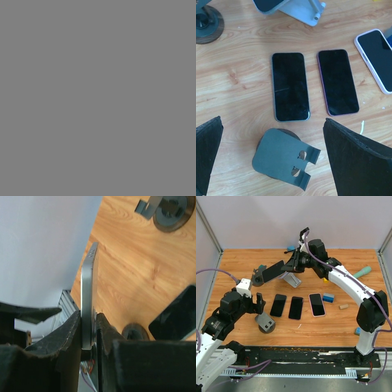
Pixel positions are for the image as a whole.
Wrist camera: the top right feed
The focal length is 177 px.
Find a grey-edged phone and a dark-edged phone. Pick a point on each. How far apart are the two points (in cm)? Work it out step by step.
Grey-edged phone: pixel (290, 86), depth ≈ 36.6 cm
Dark-edged phone: pixel (338, 81), depth ≈ 38.0 cm
Offset across the image ≈ 10.6 cm
Depth offset = 38.0 - 36.6 = 1.4 cm
Straight-line distance = √(offset across the image² + depth offset²) = √(10.6² + 1.4²) = 10.7 cm
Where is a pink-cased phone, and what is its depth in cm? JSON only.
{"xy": [382, 60], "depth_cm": 39.9}
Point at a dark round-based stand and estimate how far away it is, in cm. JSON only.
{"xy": [200, 22], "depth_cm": 36.5}
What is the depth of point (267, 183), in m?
0.327
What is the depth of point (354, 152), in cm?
9.3
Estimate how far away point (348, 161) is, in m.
0.101
